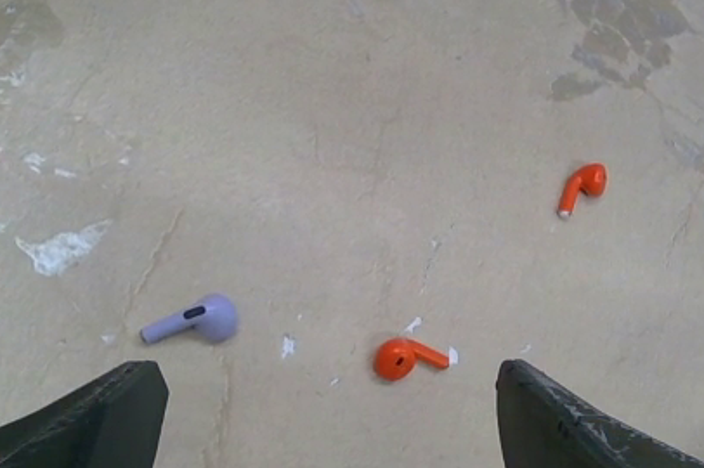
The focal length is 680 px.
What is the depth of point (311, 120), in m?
0.277
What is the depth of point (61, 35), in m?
0.245
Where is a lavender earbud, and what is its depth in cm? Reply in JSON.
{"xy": [210, 316], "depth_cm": 23.3}
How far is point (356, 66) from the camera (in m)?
0.290
